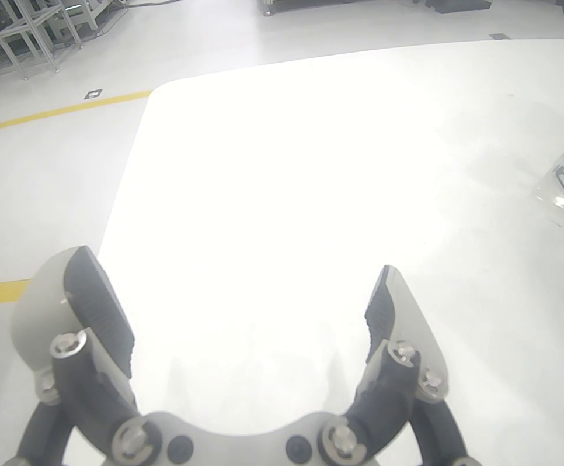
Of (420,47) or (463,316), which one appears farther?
(420,47)

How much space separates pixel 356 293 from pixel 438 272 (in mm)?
71

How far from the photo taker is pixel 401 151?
339mm

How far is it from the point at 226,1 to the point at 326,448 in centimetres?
402.0

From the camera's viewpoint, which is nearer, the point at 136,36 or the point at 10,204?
the point at 10,204

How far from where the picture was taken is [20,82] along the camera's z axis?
2324mm

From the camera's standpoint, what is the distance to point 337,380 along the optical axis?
0.621 ft

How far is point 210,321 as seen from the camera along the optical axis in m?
0.216

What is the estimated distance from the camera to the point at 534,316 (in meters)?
0.215

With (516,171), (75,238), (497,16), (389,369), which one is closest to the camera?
(389,369)

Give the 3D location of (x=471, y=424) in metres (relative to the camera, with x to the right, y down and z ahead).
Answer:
(0.119, 0.119, 0.172)

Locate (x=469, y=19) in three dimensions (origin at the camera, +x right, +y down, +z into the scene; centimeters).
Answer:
(150.7, -171.3, 238.7)

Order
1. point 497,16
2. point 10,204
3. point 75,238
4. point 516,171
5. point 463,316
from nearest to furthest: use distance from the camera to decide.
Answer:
point 463,316
point 516,171
point 75,238
point 10,204
point 497,16

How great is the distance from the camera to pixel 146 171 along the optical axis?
1.118 feet

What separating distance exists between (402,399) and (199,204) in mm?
268

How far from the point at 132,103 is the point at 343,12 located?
200.7 cm

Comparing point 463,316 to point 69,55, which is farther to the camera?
point 69,55

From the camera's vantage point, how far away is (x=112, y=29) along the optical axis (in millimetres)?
2920

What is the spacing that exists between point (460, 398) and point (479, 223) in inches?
6.27

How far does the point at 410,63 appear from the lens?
1.542 ft

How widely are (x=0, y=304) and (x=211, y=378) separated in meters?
1.322

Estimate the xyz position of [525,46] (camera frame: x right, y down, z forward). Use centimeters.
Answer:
(41.4, -31.7, 50.3)

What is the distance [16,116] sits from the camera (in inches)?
75.80
